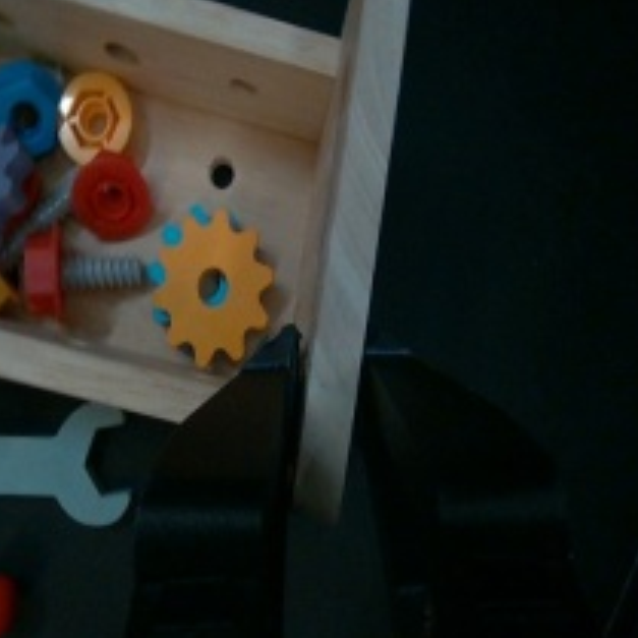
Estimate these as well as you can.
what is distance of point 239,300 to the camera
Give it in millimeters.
Around 190 mm.

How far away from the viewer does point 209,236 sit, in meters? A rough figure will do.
Around 0.19 m.

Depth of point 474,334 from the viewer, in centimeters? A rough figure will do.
Around 24 cm.

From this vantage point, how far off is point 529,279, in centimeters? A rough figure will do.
Around 25 cm.

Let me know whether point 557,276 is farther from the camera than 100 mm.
Yes.

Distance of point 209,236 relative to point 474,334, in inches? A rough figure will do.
Around 5 in.

